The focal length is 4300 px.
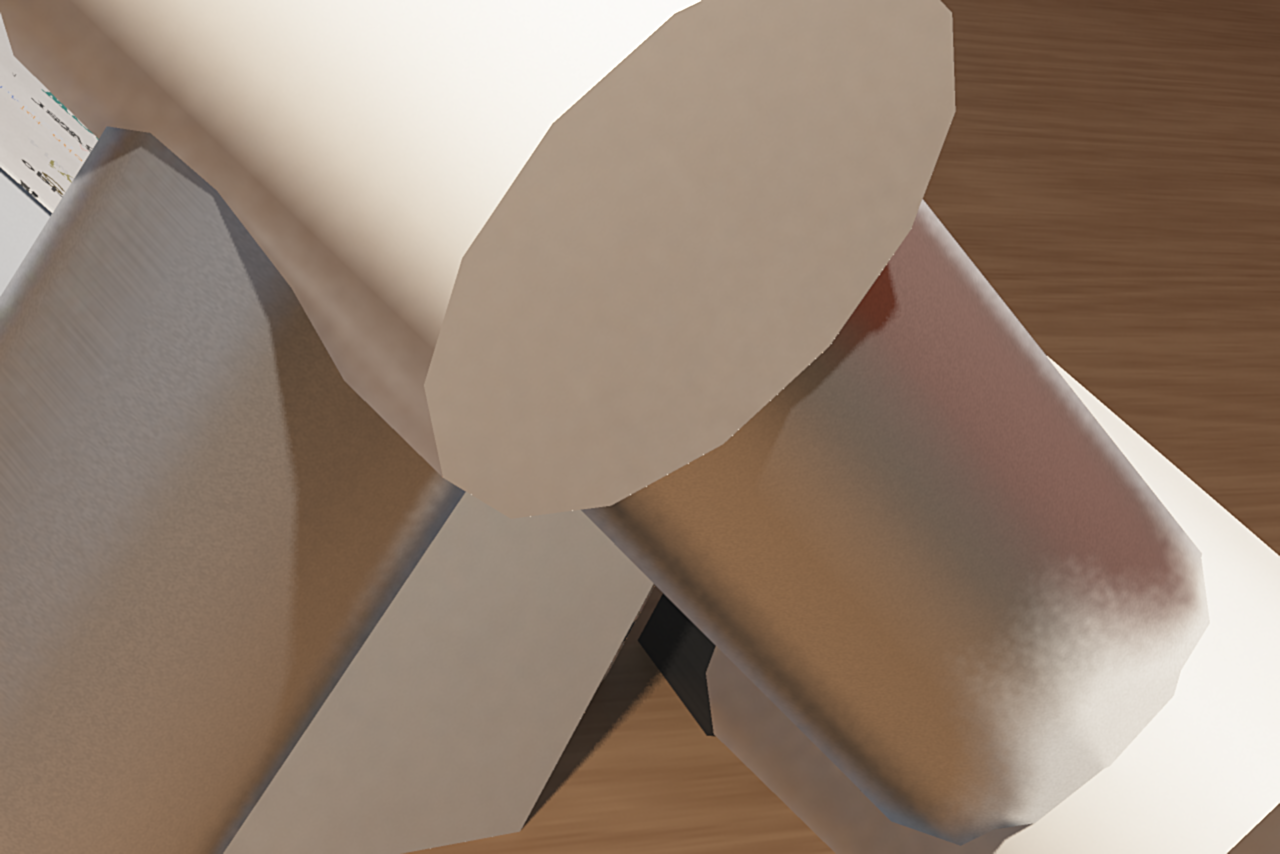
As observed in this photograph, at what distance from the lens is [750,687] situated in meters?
0.83

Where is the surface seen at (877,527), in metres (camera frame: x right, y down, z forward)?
(0.039, 0.017, 0.713)

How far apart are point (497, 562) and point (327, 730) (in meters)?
0.06

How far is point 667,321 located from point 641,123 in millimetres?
47

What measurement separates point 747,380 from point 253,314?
0.267ft

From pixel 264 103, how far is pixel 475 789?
2.071 feet

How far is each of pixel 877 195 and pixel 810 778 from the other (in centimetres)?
19.7

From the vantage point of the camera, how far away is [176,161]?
64.1cm

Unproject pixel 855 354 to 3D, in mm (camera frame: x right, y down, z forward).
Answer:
(35, -12, 689)

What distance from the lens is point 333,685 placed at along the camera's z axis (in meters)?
0.68

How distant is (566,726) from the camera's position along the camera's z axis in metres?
1.24

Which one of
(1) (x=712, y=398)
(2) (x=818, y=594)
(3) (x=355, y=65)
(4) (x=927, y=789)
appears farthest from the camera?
(4) (x=927, y=789)

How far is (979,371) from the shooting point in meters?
0.72

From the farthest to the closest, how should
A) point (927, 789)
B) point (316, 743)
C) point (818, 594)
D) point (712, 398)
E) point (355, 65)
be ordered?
point (316, 743)
point (927, 789)
point (818, 594)
point (712, 398)
point (355, 65)

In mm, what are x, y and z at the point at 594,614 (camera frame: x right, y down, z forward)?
(-13, 53, 1214)

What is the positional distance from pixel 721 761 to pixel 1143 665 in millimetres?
584

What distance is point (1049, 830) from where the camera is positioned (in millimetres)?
785

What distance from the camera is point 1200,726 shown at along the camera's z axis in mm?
779

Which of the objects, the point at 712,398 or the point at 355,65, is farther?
the point at 712,398

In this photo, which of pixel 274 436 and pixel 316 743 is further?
pixel 316 743

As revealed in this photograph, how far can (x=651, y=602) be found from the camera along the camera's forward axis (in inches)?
55.83

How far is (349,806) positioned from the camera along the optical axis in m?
1.19

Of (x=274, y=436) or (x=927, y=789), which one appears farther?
(x=927, y=789)
